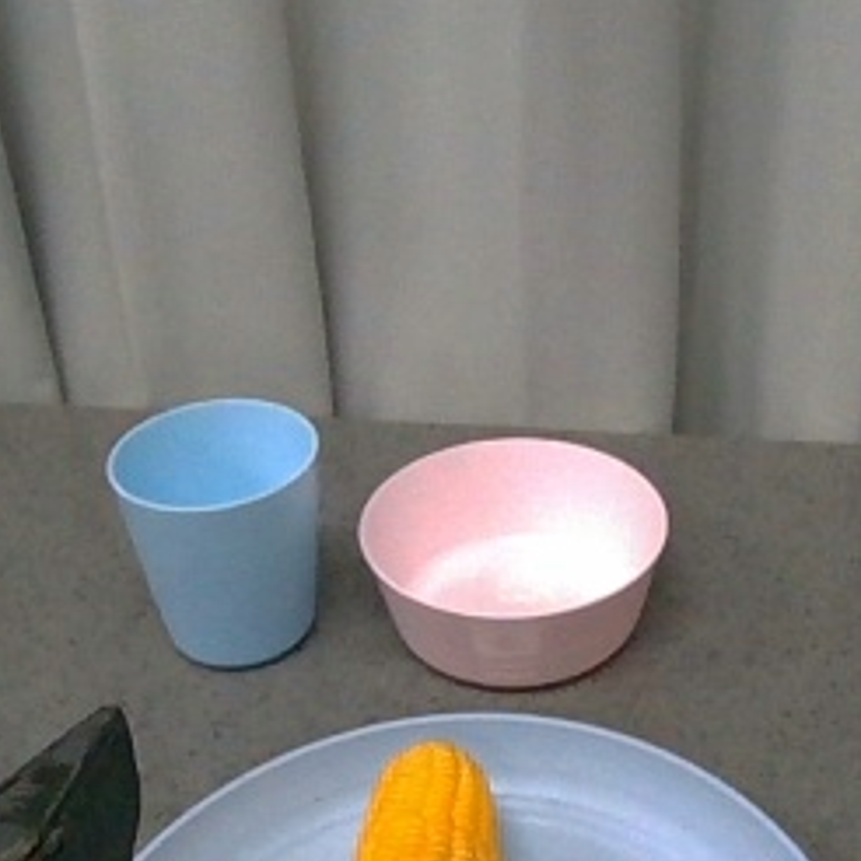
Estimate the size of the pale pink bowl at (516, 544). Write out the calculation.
Actual span: about 11.2 cm
Edges: (369, 563), (656, 563)
Apparent span = 656 - 369 = 287 px
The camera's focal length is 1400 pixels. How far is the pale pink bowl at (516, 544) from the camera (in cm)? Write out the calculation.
Distance = focal length * actual span / apparent span = 1400 * 11.2 / 287 = 54.6 cm
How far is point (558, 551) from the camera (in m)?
0.59
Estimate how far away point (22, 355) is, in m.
0.70
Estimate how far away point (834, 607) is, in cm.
56.8
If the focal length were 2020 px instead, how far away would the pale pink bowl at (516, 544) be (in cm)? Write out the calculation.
Distance = focal length * actual span / apparent span = 2020 * 11.2 / 287 = 78.8 cm
